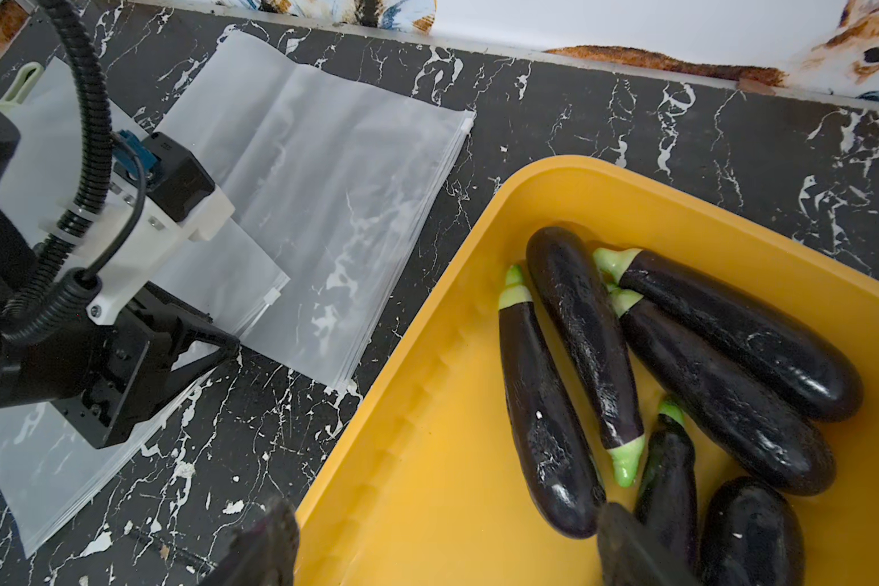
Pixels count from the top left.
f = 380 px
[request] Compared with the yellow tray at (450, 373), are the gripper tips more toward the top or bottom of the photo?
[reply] Bottom.
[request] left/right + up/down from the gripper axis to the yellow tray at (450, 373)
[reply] 0.2 centimeters left and 7.0 centimeters down.
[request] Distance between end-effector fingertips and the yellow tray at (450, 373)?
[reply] Approx. 17.1 centimeters.
